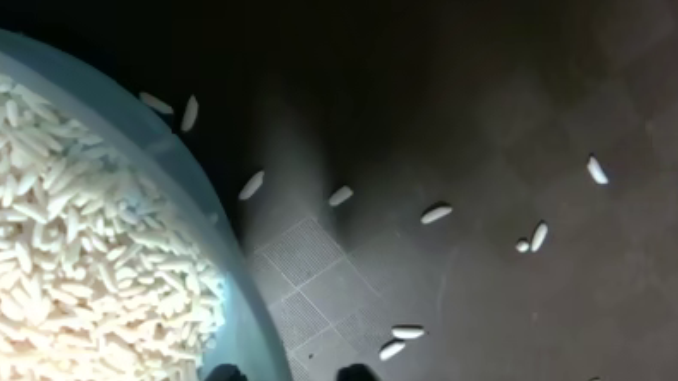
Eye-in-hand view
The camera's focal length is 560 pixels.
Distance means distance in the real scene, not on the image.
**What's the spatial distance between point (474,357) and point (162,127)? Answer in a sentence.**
The distance is about 8.7 cm.

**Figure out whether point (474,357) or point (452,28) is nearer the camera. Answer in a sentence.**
Point (452,28) is the nearer one.

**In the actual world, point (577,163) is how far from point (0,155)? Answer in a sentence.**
It's about 10.7 cm.

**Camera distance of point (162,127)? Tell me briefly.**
About 9.8 cm from the camera.

